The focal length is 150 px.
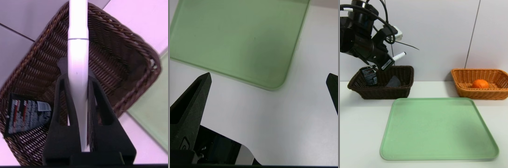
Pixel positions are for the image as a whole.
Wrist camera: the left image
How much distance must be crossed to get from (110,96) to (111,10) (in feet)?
0.641

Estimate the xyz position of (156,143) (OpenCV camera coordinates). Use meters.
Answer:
(0.129, 0.108, 0.284)

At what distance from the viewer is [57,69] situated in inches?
13.76

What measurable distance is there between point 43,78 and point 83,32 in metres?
0.249

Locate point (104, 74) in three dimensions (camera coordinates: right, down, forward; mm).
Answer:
(42, -20, 322)

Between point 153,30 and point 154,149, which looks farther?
point 153,30

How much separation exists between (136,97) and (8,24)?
213 millimetres

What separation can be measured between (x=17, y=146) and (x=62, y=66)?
0.607 feet

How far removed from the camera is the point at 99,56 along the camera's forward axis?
0.331 meters

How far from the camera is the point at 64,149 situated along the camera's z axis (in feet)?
0.230

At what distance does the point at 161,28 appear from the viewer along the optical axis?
0.994 ft

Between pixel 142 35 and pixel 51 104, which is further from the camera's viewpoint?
pixel 51 104

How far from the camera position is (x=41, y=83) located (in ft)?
1.152

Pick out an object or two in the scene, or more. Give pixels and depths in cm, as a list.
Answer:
- white pen (78, 58): 11.7 cm

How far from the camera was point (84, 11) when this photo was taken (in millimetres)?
113

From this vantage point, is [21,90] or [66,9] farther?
[21,90]

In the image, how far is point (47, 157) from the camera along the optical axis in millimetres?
67

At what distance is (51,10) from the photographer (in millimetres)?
248
